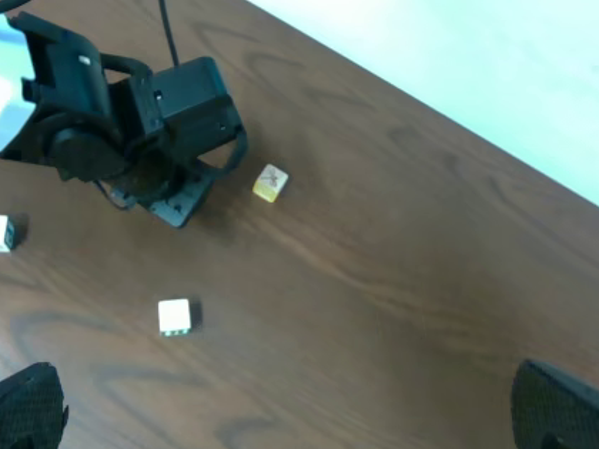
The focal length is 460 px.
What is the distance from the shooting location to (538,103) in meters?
0.69

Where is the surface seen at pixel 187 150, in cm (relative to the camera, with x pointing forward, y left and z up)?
(34.9, 8.5, 5.6)

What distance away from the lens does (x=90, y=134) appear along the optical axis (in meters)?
0.28

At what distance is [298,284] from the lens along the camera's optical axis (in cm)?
55.4

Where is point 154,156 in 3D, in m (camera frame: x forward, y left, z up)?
(0.350, 0.111, 0.052)

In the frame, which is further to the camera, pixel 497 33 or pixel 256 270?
pixel 497 33

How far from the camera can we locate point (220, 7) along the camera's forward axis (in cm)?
71.2

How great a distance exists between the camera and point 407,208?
0.65m

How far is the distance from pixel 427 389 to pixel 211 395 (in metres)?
0.25

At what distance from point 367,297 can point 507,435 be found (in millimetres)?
226

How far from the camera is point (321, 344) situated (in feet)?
1.74

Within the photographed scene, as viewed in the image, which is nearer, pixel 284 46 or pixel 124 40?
pixel 124 40

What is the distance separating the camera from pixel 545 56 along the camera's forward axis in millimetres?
634

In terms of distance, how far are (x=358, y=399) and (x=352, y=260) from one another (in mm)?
167

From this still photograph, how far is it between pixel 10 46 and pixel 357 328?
440mm

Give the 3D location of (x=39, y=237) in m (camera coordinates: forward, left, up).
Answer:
(0.491, 0.284, -0.014)

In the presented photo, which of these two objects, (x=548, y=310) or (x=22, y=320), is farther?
(x=548, y=310)

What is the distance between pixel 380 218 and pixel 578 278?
0.31m

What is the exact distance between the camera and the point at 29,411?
82 millimetres

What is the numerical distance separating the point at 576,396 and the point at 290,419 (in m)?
0.45

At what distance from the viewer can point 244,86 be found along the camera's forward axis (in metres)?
0.66

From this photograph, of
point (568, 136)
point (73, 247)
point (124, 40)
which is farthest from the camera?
point (568, 136)

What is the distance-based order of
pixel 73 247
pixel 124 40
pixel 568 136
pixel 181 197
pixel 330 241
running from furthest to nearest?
pixel 568 136 → pixel 124 40 → pixel 330 241 → pixel 73 247 → pixel 181 197
